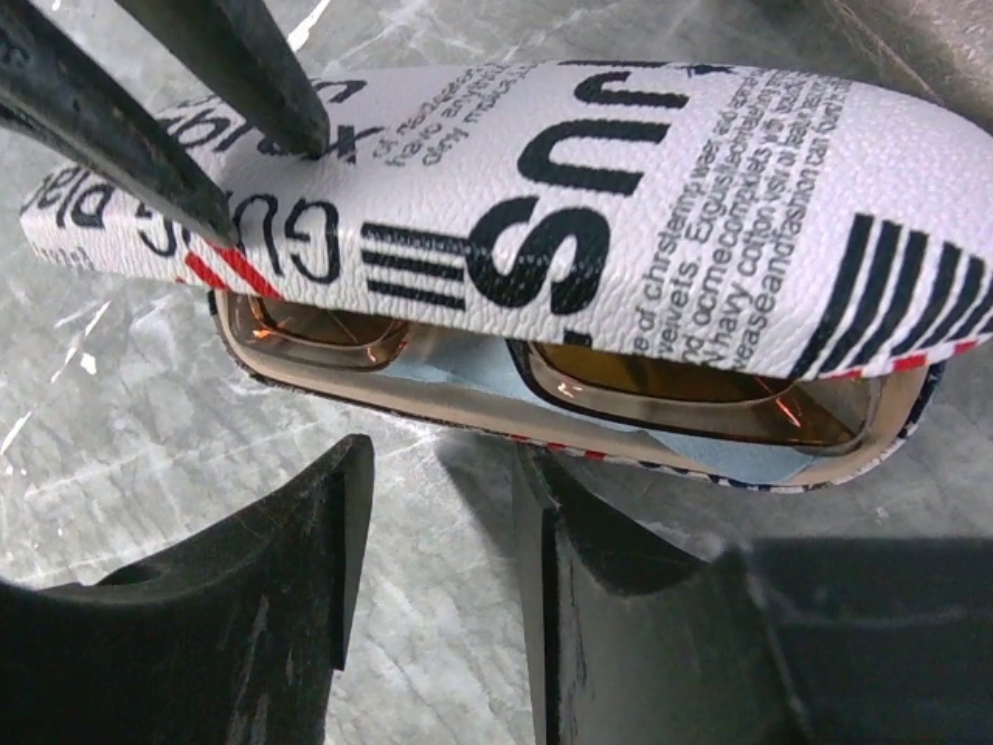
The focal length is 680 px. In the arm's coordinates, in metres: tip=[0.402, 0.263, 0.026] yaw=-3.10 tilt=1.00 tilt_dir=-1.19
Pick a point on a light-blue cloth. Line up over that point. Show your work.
Light-blue cloth: pixel (458, 357)
Spot straight below the gripper: (471, 449)
Error right in the image ≈ 0.022 m
Error up in the image ≈ 0.019 m
Image right, in the arm's axes = (cos(yaw), sin(yaw)) = (cos(-3.10), sin(-3.10)) = (-0.999, -0.042)
Image up, in the arm's axes = (-sin(yaw), cos(yaw)) = (0.042, -0.999)
Move = error right × image right + error up × image up = 0.022 × (-0.999, -0.042) + 0.019 × (0.042, -0.999) = (-0.021, -0.020) m
Target = tip + move = (0.402, 0.263) + (-0.021, -0.020) = (0.381, 0.243) m
Distance to move = √((-0.021)² + (-0.020)²) = 0.029 m
Lined up before moving (within 0.02 m)? 0.029 ≥ 0.02, so no
